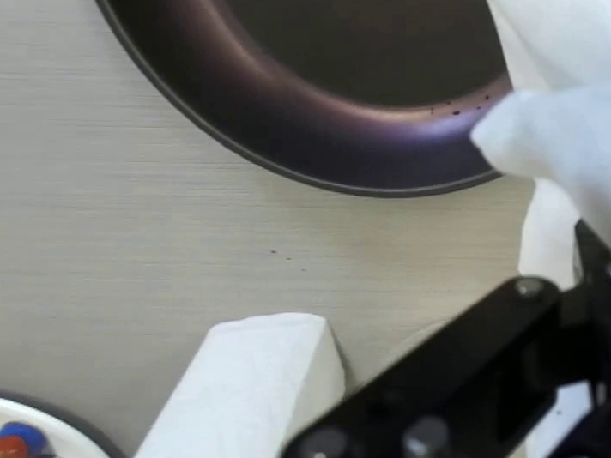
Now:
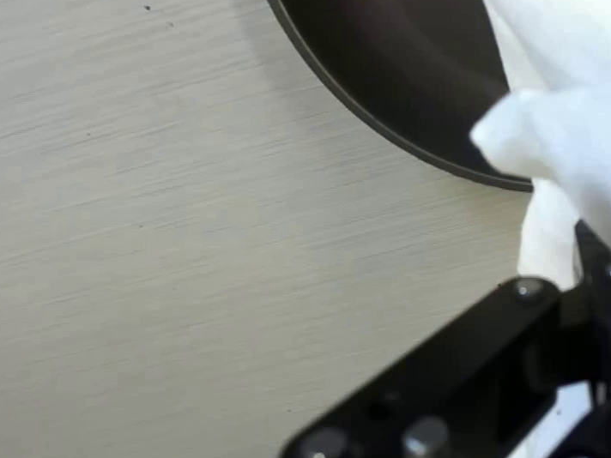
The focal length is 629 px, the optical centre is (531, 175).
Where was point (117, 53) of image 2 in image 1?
out of view
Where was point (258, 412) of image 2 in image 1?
[13, 313]
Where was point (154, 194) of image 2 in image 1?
out of view
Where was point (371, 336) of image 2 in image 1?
[138, 269]
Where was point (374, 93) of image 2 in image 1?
[170, 52]
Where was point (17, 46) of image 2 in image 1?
out of view
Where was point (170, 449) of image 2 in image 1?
out of view
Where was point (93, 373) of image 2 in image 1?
out of view
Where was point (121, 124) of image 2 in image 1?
out of view
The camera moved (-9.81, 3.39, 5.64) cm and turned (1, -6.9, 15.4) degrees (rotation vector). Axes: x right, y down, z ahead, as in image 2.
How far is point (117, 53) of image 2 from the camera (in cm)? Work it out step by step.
In image 1: out of view, so can't triangulate
Depth ≈ 38.0 cm
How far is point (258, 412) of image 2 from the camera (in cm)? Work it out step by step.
In image 1: (13, 313)
Lens distortion: small
Corrected for the turn = (13, 313) rotated by (-1, 6.9, -15.4) degrees = (177, 426)
Disparity in x = 177 - 258 = -81 px
Pixels from centre = 177 - 531 = -354 px
Depth = (focal length * move right - pixels from centre * move ahead) / disparity = (629 * (-9.81) - (-354) * 5.64) / (-81) = (-6170.49 - (-1996.56)) / (-81) = -4173.93 / (-81) = 51.5 cm
